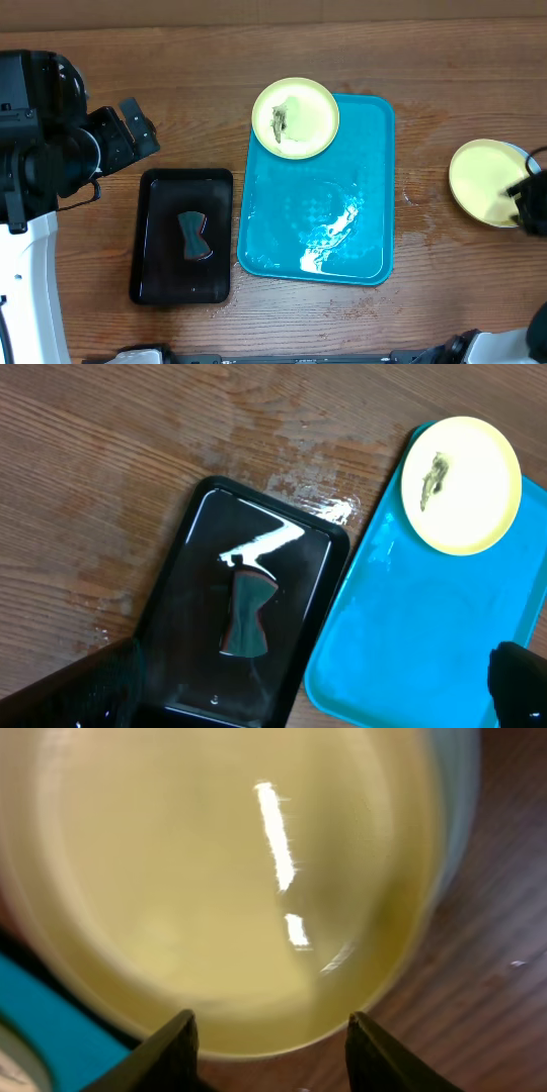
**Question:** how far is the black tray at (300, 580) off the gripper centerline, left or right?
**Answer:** Left: 2.1 cm.

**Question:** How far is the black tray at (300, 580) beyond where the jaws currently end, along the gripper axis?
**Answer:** 29.7 cm.

